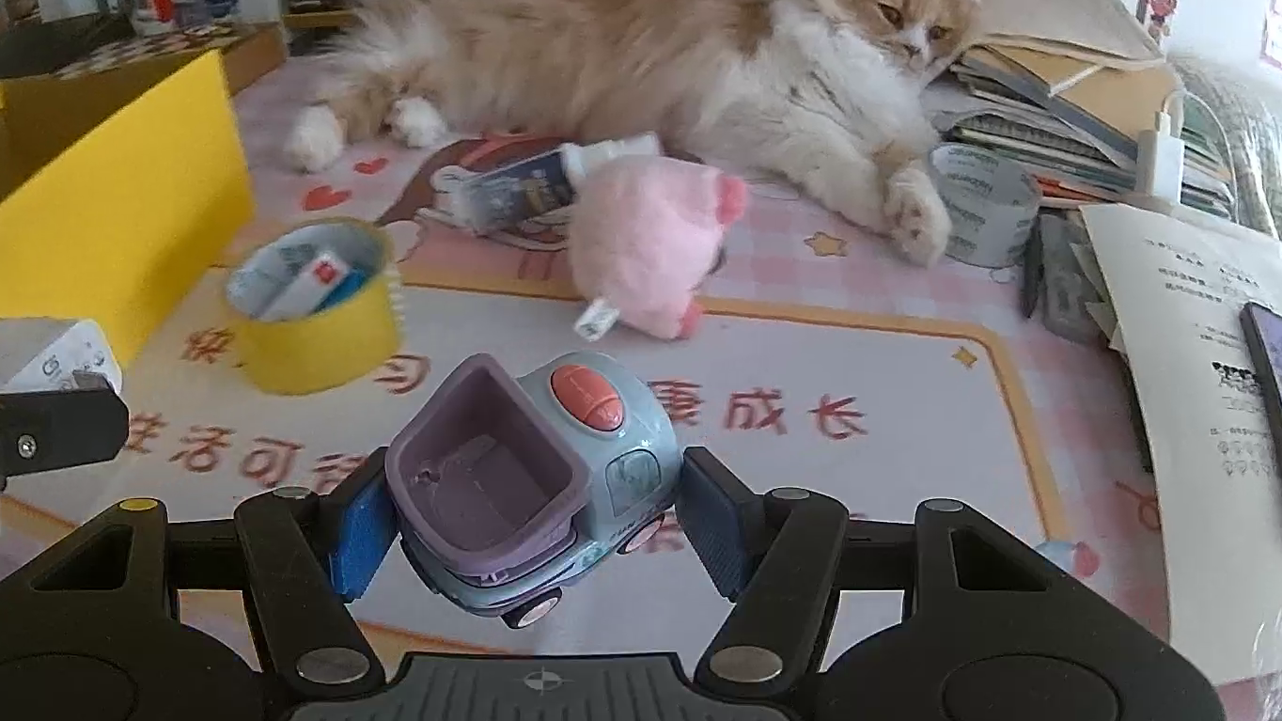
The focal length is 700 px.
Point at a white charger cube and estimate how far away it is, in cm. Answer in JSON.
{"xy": [18, 353], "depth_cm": 15.3}
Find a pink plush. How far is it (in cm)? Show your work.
Position in the image: (649, 223)
Edges: (616, 309), (678, 160)
Size in pixels = √((678 - 616)² + (309 - 160)²) = 161 px
True size ≈ 7.0 cm
Distance = focal length × true size / size in pixels = 700 × 7.0 / 161 = 30.4 cm
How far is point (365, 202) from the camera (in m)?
0.44
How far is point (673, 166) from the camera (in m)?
0.30
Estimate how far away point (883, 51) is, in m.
0.43
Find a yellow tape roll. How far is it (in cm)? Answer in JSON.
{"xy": [326, 350], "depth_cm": 29.7}
